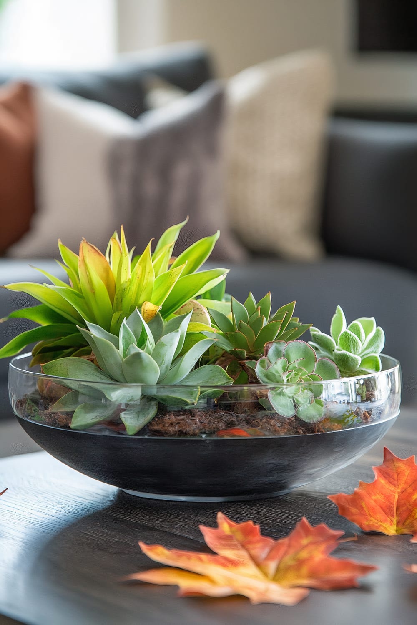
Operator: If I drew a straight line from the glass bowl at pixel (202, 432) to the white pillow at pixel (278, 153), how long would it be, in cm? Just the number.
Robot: 139
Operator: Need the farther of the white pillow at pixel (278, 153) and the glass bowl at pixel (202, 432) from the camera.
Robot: white pillow
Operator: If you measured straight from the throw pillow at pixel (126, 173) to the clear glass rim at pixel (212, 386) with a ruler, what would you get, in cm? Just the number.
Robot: 125
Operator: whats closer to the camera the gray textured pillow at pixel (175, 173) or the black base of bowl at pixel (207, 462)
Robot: black base of bowl
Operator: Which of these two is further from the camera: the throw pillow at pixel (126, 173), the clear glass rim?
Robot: throw pillow
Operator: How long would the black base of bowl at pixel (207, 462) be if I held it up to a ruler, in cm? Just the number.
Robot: 33
